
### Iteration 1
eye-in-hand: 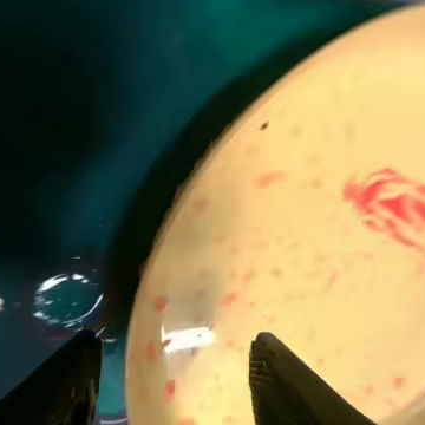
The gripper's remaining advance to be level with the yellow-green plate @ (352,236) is five centimetres.
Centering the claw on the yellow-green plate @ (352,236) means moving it six centimetres to the right and zero centimetres up.

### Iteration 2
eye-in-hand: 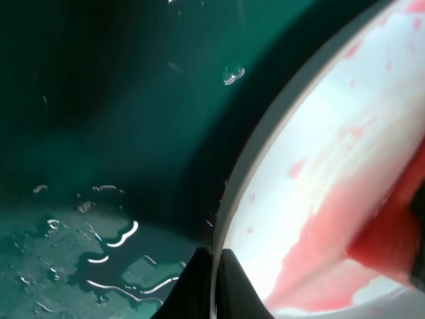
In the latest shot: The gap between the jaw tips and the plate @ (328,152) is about five centimetres.
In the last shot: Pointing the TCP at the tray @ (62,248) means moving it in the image up.
